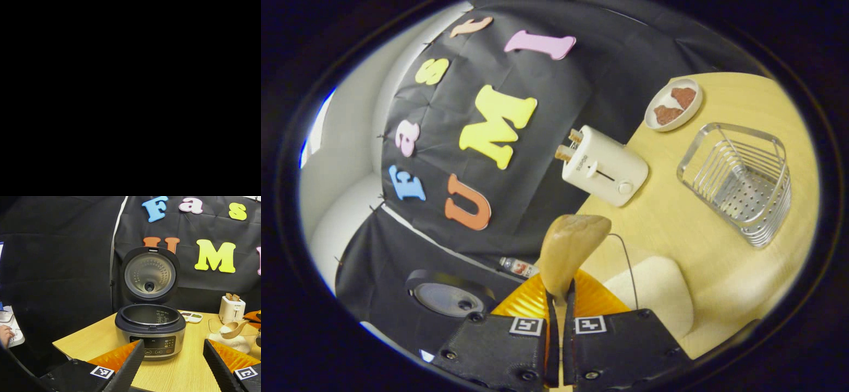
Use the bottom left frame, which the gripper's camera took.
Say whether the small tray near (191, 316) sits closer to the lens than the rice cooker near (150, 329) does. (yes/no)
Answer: no
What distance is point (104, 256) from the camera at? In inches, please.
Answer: 42.0 inches
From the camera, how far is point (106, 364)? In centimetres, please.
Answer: 10.0 centimetres
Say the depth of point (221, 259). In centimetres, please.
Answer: 75.2 centimetres
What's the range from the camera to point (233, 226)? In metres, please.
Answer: 0.647 metres
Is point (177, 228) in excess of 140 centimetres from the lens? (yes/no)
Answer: no
